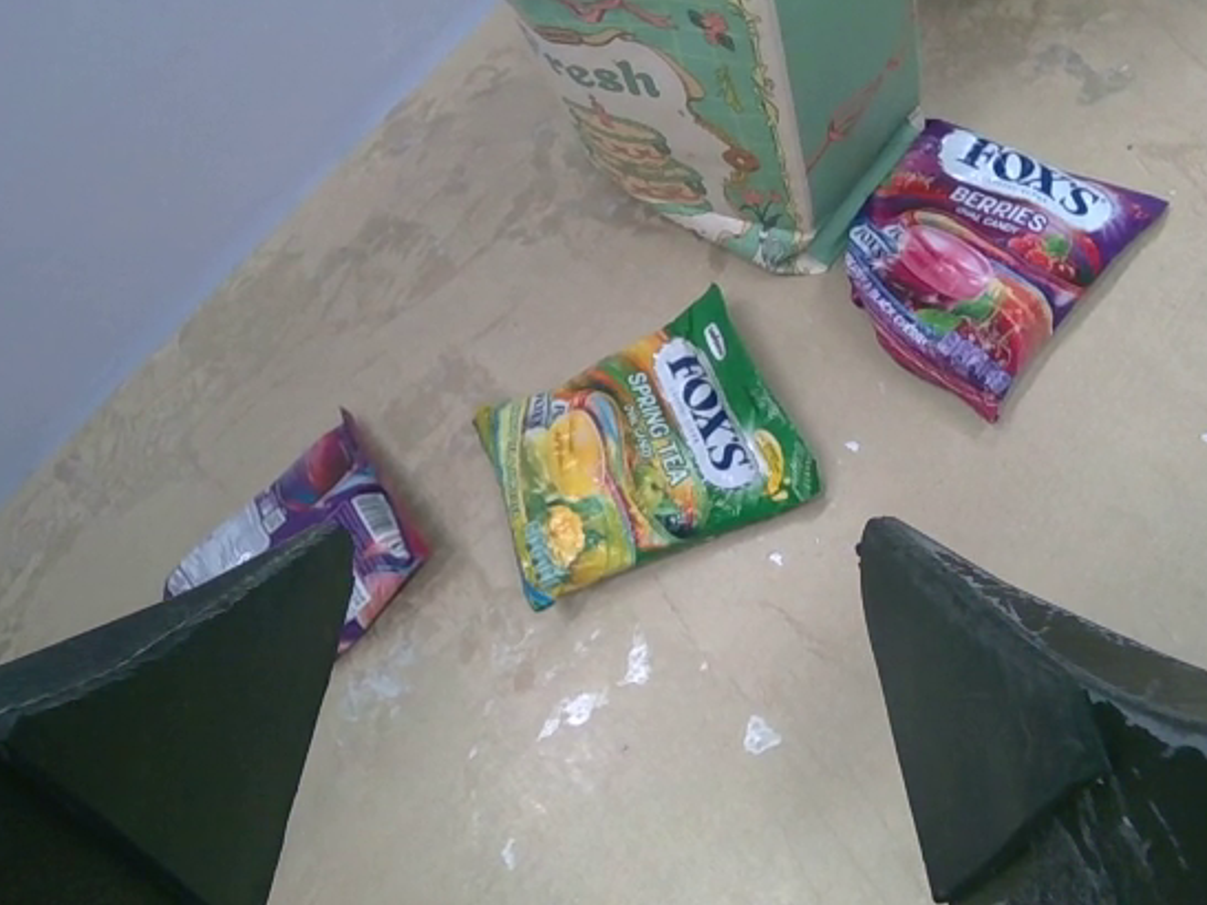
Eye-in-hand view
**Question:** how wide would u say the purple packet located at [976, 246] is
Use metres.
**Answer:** 0.119 m.

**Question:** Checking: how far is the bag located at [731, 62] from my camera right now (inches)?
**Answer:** 14.1 in.

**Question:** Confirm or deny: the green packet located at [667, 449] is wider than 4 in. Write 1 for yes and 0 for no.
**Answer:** 1

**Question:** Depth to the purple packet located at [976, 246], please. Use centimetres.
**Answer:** 44.1 cm.

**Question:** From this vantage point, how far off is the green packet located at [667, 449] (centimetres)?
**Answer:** 44.7 cm.

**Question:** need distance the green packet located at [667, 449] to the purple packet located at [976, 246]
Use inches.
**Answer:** 7.5 in.

